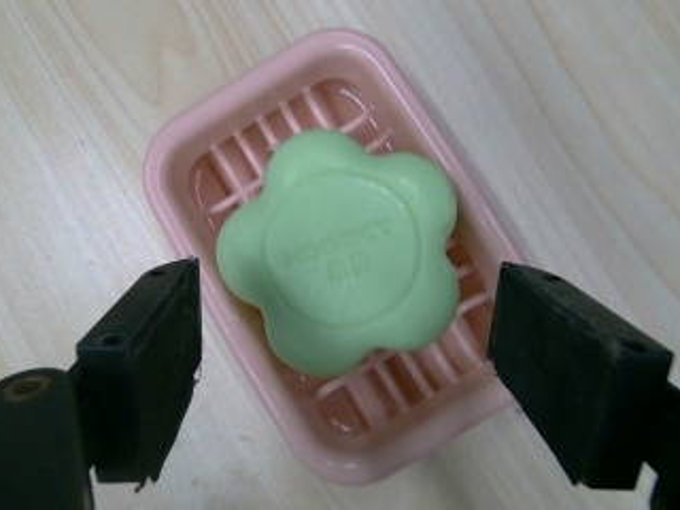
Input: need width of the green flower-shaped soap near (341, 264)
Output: It measures about 5.9 centimeters.
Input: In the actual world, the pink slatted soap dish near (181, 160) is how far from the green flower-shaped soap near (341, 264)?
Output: Best guess: 6.2 centimeters.
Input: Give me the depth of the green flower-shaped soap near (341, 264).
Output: 11.5 centimeters, roughly.
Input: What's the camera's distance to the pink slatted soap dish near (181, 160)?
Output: 14.1 centimeters from the camera.
